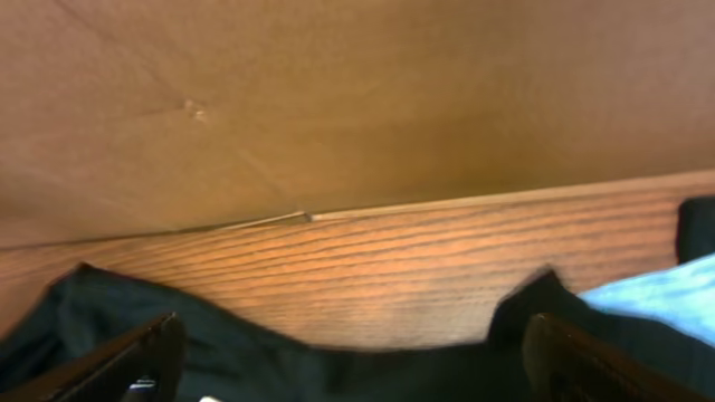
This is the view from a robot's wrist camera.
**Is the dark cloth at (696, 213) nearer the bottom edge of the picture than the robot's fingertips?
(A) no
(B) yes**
(A) no

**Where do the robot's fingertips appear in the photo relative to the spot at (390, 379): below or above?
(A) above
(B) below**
(A) above

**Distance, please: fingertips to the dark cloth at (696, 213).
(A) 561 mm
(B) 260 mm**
(B) 260 mm

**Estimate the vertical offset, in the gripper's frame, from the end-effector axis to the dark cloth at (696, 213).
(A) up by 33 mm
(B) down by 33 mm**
(B) down by 33 mm

